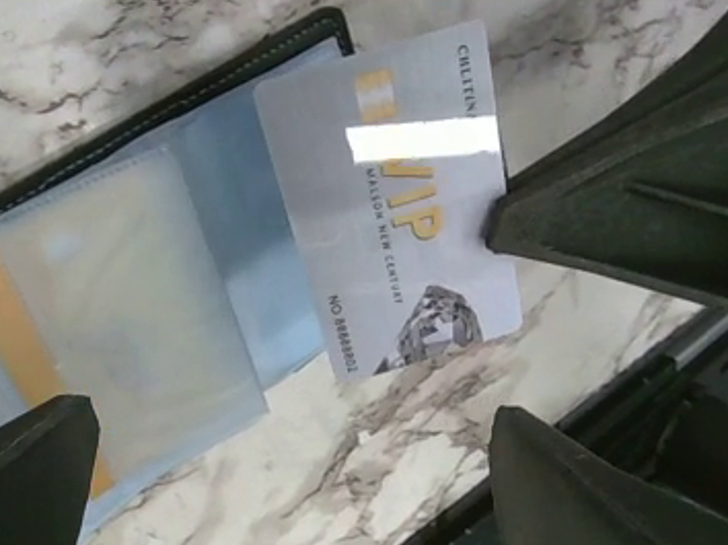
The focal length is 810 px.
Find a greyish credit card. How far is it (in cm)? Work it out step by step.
Position in the image: (383, 138)
Edges: (295, 234), (503, 175)
Span in the image = sqrt((503 - 295)**2 + (234 - 175)**2) = 216 px
Real span ~ 5.2 cm
Depth = focal length * real span / span in the image = 810 * 5.2 / 216 = 19.5 cm
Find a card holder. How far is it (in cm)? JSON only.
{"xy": [210, 128], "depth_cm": 21.8}
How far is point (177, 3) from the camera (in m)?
0.207
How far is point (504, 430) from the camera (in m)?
0.137
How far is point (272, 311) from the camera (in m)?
0.252
